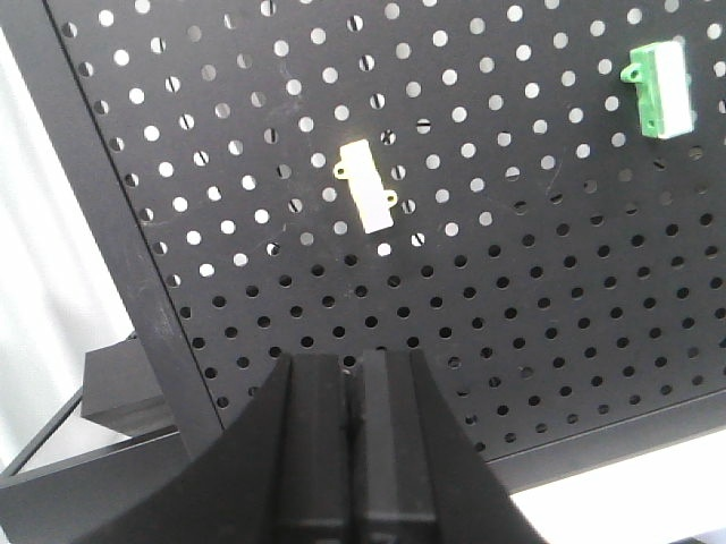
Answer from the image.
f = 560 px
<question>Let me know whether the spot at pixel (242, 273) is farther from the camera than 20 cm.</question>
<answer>yes</answer>
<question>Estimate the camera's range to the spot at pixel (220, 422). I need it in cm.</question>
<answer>I'd say 26.1 cm.</answer>
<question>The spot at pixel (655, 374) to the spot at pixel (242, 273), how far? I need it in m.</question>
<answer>0.205 m or so.</answer>
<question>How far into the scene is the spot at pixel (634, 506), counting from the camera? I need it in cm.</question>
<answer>Looks like 28.4 cm.</answer>
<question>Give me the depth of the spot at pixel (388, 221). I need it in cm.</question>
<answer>22.7 cm from the camera.</answer>
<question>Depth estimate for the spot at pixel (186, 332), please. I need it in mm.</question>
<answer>255 mm from the camera.</answer>
